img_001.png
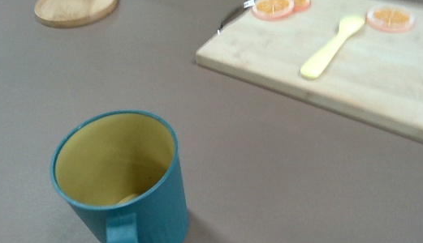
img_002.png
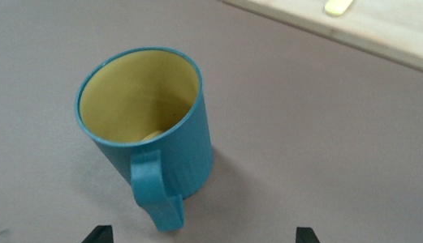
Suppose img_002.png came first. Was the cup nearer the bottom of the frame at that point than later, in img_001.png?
no
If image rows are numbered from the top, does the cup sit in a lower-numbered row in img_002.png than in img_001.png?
yes
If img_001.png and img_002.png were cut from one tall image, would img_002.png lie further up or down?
down
